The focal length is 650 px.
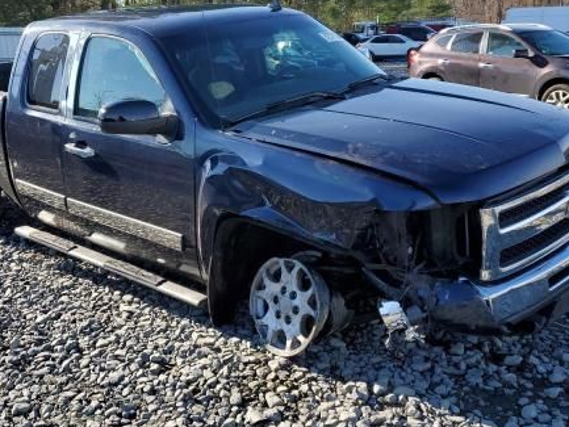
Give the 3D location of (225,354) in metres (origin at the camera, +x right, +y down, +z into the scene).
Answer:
(-0.33, 0.79, 3.67)

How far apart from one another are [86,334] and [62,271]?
115 cm

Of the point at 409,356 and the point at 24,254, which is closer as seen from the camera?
the point at 409,356

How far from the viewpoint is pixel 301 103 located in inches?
147

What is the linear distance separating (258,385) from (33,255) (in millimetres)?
2835

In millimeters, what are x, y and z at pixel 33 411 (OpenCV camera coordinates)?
(-1258, 994, 3241)

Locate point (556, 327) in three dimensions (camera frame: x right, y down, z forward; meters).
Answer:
(1.54, 0.65, 3.82)

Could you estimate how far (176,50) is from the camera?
12.4ft

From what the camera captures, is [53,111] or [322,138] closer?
[322,138]

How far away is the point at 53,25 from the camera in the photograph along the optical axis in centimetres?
460

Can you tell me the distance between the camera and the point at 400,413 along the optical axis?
3.12 meters

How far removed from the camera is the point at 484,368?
11.3 ft

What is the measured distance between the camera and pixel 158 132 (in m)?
3.56

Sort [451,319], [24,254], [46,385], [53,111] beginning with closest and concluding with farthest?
[451,319]
[46,385]
[53,111]
[24,254]

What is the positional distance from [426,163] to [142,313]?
223 centimetres

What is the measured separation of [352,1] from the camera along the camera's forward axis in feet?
167

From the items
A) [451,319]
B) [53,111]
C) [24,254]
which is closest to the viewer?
[451,319]

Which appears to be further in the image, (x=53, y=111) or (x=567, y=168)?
(x=53, y=111)

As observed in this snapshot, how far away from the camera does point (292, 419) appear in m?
3.10

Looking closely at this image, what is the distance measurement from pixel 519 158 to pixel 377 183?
68 cm

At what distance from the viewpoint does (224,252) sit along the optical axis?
349 cm

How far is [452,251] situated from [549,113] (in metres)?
1.23

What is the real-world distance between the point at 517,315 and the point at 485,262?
0.96ft
